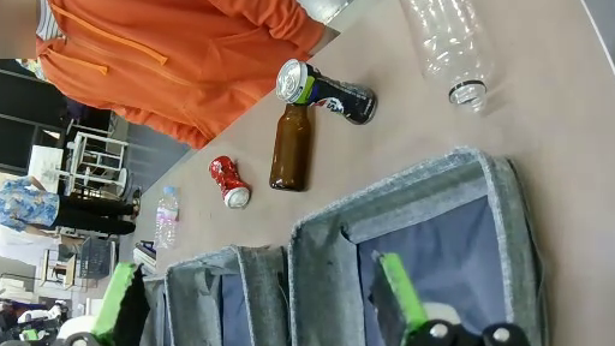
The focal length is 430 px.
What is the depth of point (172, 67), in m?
0.909
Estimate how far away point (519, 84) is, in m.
0.381
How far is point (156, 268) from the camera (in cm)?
123.4
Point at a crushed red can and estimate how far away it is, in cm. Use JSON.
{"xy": [234, 189], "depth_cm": 81.2}
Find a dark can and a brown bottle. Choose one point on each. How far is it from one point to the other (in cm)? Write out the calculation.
Dark can: pixel (302, 85), depth ≈ 51.7 cm
Brown bottle: pixel (293, 127), depth ≈ 67.4 cm
Offset across the image ≈ 4.5 cm
Depth offset = 67.4 − 51.7 = 15.7 cm
Distance = √(offset across the image² + depth offset²) = √(4.5² + 15.7²) = 16.3 cm
